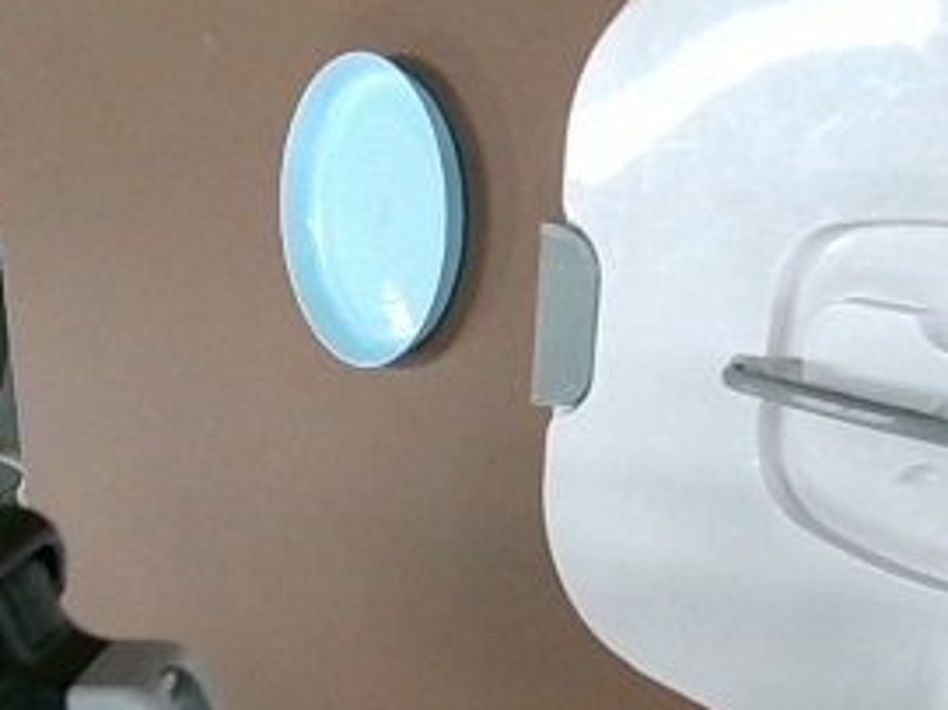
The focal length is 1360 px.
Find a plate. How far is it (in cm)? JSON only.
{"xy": [372, 169], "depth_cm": 78.3}
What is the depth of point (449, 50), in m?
0.738
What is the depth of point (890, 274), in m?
0.370
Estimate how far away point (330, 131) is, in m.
0.805
